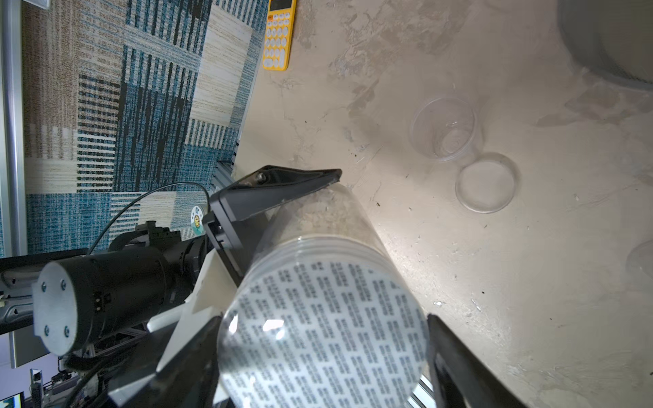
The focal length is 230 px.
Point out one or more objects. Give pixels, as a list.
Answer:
- jar (320, 221)

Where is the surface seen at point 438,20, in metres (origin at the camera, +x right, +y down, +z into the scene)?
(0.167, -0.245, 0.332)

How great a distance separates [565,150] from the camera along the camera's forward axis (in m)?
0.260

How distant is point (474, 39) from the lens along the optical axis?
0.307 meters

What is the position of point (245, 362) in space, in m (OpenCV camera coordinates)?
(-0.029, 0.057, 0.087)

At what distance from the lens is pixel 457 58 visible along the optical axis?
319 millimetres

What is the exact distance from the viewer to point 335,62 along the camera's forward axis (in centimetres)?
44.1

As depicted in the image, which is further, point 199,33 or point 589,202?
point 199,33

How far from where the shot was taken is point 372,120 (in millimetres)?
401

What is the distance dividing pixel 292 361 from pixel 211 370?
0.098 feet

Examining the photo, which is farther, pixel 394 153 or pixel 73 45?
pixel 73 45

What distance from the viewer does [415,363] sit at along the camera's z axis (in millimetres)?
90

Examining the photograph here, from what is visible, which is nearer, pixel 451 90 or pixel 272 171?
pixel 272 171

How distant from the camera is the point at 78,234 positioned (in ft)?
1.858

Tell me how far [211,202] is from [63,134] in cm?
55.4

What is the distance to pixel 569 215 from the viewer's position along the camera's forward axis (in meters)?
0.260

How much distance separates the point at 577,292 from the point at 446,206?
16.0cm

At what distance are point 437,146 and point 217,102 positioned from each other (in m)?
0.582
